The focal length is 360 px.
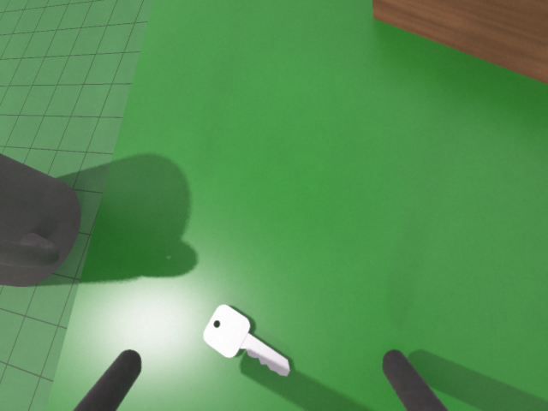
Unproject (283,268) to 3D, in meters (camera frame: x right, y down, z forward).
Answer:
(0.005, 0.031, 0.173)

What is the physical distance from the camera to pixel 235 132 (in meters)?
0.208

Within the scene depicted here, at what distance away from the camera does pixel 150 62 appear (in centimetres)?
24.9

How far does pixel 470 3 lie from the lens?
0.156m

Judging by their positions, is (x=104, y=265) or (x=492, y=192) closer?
(x=492, y=192)

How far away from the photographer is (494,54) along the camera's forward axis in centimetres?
17.0

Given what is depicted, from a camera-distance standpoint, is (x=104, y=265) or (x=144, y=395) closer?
(x=144, y=395)

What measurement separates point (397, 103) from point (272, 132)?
6.7cm

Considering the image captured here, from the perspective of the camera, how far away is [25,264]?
15.6cm

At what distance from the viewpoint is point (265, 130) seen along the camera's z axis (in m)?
0.202

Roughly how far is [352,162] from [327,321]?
78mm

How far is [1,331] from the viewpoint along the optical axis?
0.213m

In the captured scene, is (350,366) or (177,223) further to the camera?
(177,223)

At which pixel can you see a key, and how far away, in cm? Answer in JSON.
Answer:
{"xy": [241, 338], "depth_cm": 16.6}

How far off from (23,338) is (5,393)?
2.9 cm

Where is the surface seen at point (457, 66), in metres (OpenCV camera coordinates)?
(0.093, -0.070, 0.180)

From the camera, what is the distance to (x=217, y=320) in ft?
0.574
